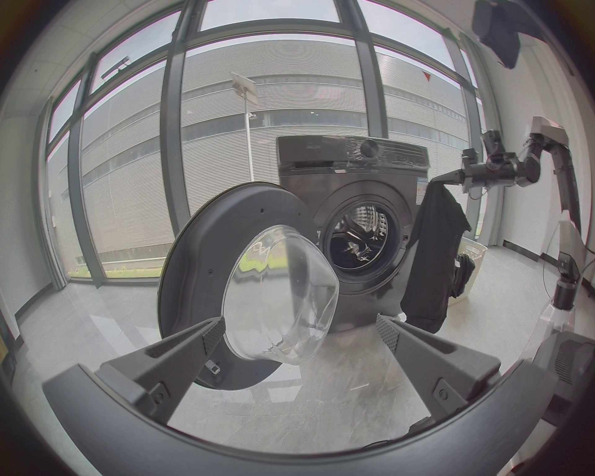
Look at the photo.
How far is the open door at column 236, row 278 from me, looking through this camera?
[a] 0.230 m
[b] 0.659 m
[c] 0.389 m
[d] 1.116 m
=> [a]
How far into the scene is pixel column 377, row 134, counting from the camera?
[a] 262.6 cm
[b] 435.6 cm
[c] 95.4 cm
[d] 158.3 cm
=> [c]
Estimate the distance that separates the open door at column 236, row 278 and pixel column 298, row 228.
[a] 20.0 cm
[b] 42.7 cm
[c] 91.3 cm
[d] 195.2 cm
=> [a]
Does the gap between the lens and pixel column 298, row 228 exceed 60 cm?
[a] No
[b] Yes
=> [a]
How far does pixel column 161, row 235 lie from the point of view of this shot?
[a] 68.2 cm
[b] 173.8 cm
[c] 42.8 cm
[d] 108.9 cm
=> [d]
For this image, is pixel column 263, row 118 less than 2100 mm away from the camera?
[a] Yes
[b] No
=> [a]
